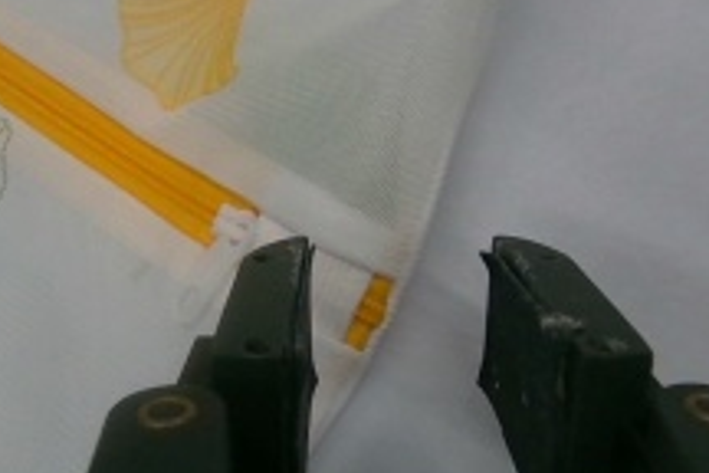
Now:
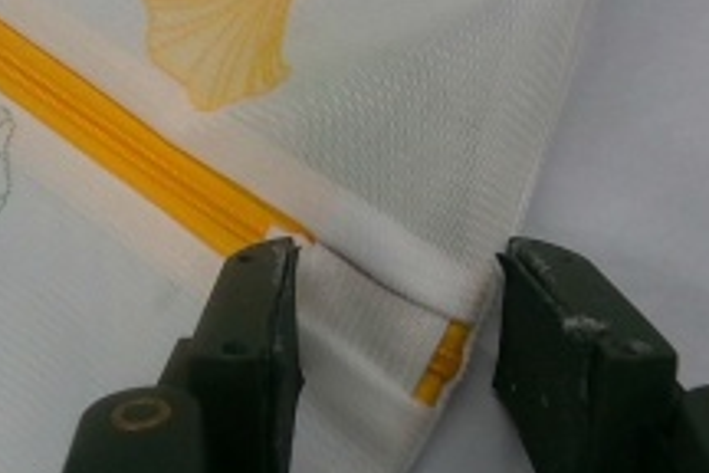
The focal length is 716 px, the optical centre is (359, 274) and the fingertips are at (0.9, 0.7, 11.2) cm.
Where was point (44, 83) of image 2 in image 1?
[35, 95]
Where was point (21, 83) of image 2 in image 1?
[16, 96]
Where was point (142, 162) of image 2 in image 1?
[117, 157]
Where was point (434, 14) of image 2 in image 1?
[366, 19]
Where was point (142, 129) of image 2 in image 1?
[117, 129]
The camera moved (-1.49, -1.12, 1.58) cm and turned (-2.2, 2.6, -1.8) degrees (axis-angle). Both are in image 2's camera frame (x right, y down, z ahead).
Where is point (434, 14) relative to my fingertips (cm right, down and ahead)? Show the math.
Same point in image 1: (366, 19)
Lens distortion: small
Corrected for the turn = (366, 19) rotated by (2.2, -2.6, 1.8) degrees = (342, -13)
Shift in x = 342 - 434 = -92 px
Pixels from centre = 342 - 359 = -17 px
Depth = (focal length * move right - pixels from centre * move ahead) / shift = (716 * (-1.49) - (-17) * 1.58) / (-92) = (-1066.84 - (-26.86)) / (-92) = -1039.98 / (-92) = 11.3 cm
Right of the camera = (x - centre x) * depth / focal length = (434 - 359) * 11.3 / 716 = 1.2 cm
Down from the camera = (y - centre y) * depth / focal length = (14 - 274) * 11.3 / 716 = -4.1 cm
Offset = (right, down, depth) - fingertips = (1.2, -4.1, 11.3) - (0.9, 0.7, 11.2) = (0.3, -4.8, 0.1) cm
Between the fingers? no
